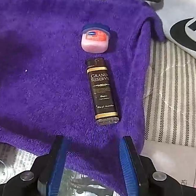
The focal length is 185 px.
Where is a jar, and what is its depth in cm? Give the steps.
Position in the image: (95, 37)
Endpoints: (81, 36), (109, 40)
Apparent size = sqrt((109 - 81)^2 + (40 - 36)^2) = 28 px
Physical size: about 3.4 cm
Depth = focal length * physical size / apparent size = 185 * 3.4 / 28 = 22.5 cm
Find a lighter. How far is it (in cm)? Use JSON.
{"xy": [103, 90], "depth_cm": 19.3}
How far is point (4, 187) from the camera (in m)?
0.07
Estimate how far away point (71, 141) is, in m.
0.18
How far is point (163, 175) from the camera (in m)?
0.08
